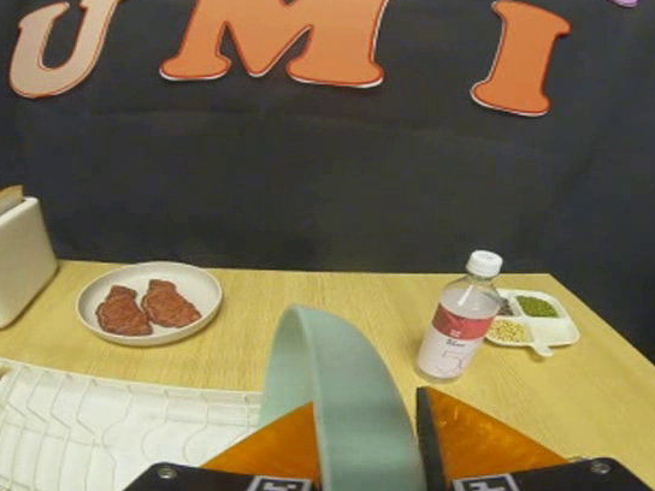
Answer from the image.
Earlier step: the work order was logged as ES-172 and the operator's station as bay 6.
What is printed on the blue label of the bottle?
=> The bottle's label is red and white, not blue.
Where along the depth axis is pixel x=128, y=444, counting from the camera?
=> 26.6 centimeters
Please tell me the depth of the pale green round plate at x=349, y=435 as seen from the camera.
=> 8.7 centimeters
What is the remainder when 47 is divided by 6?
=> The remainder is 5, since 6 times 7 is 42.
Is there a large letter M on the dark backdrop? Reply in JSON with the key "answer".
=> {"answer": "yes"}
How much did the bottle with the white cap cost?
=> Can't tell from the photo.
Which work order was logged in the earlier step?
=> ES-172
